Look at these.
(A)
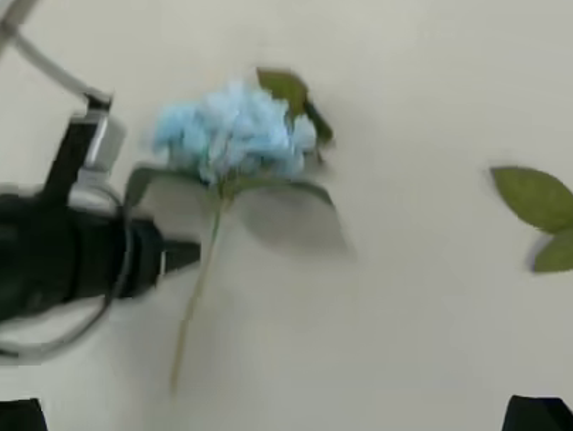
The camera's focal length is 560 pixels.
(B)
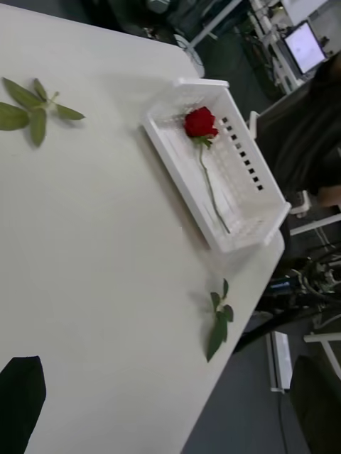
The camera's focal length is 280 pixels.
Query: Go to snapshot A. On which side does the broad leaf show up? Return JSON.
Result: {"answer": "right"}
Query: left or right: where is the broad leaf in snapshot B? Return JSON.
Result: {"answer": "left"}
